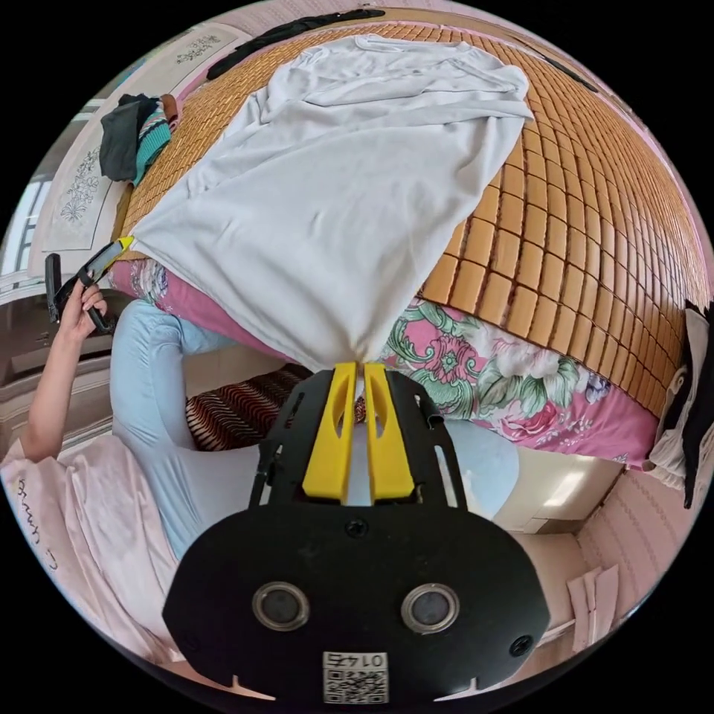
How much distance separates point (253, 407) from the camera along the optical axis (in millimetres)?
560

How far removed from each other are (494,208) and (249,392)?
71.2 cm

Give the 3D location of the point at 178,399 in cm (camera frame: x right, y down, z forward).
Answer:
(-43.7, 8.4, 39.0)

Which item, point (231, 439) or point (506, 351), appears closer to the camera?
point (506, 351)

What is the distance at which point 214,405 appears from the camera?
486 mm

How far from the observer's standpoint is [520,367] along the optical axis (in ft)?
0.592

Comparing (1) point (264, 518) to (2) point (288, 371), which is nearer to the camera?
(1) point (264, 518)

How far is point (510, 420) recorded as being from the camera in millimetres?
193

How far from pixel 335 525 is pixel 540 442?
12.16 inches

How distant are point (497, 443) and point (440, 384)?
0.346 feet

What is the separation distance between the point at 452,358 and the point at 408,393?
0.133 metres

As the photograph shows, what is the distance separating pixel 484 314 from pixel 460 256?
0.062m

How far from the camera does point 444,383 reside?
207mm

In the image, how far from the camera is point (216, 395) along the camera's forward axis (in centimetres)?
52.1

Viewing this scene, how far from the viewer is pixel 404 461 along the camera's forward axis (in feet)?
0.216

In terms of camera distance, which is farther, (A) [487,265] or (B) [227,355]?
(B) [227,355]

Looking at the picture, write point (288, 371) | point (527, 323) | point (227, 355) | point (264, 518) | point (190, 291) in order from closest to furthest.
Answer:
1. point (264, 518)
2. point (527, 323)
3. point (190, 291)
4. point (288, 371)
5. point (227, 355)

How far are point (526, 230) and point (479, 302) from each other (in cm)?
10.3

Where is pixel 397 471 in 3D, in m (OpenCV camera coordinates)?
(0.013, 0.035, 0.063)

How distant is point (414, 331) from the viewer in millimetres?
204

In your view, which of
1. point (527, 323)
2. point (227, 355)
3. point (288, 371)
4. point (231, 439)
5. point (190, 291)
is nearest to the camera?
point (527, 323)

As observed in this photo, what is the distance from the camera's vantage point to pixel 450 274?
179 mm

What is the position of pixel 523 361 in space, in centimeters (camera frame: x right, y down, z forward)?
(17.4, -0.3, 17.9)
